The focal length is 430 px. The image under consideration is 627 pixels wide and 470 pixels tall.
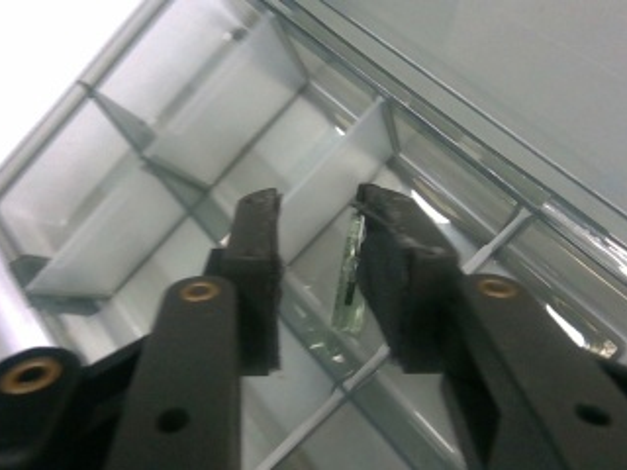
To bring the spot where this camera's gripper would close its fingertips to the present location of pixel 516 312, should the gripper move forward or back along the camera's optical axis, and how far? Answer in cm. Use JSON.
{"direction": "back", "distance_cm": 4.3}

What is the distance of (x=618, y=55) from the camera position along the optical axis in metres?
0.145

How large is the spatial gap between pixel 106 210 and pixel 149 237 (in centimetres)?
3.1

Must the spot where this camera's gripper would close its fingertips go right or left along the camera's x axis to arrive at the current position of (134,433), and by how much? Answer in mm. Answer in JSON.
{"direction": "left", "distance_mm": 23}

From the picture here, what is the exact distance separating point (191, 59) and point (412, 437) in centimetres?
18.1

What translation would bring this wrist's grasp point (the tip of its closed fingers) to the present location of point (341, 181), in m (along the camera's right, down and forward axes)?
(0.006, -0.024, 0.028)

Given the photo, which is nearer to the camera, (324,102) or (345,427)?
(345,427)

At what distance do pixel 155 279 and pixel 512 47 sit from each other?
164mm

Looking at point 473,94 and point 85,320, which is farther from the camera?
point 85,320

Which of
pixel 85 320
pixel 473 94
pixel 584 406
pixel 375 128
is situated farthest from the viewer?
pixel 85 320

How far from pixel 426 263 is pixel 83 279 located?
0.446 ft

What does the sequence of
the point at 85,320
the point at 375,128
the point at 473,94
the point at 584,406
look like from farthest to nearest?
the point at 85,320 > the point at 473,94 > the point at 375,128 > the point at 584,406

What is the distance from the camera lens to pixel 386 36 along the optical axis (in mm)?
169

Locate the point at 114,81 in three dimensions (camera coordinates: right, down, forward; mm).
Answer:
(-78, -60, 162)

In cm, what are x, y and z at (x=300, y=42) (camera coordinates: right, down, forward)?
(-0.5, -6.9, 15.1)

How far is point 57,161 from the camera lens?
0.169 m

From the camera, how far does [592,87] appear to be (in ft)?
0.475

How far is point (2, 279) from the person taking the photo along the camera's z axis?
8.05 inches

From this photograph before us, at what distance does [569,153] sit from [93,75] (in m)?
0.172

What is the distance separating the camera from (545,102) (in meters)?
0.148

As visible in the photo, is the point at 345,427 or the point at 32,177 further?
the point at 32,177

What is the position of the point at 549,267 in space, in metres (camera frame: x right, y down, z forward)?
(0.074, 0.010, 0.138)

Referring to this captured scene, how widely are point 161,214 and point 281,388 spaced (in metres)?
0.082

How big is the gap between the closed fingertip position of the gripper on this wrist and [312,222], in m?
0.037

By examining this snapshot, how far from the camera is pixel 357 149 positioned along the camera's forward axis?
0.132 meters

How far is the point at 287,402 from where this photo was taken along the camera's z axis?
153mm

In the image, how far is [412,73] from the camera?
163 mm
